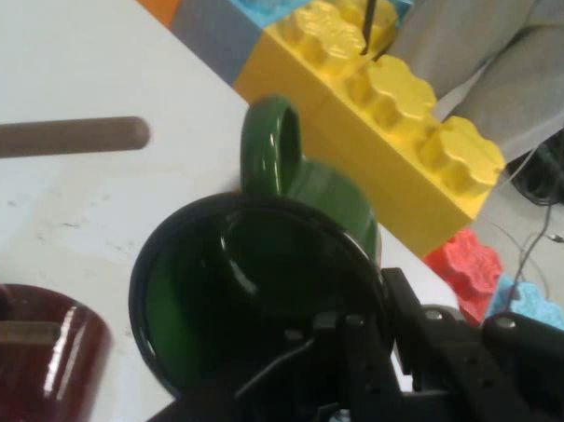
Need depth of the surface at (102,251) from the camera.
460 mm

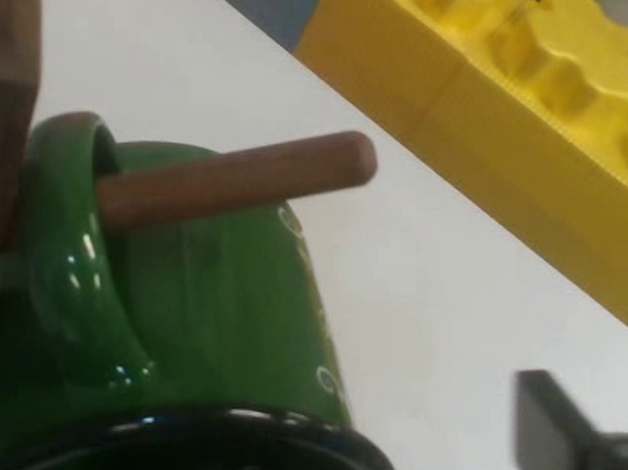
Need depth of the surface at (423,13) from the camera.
891 mm

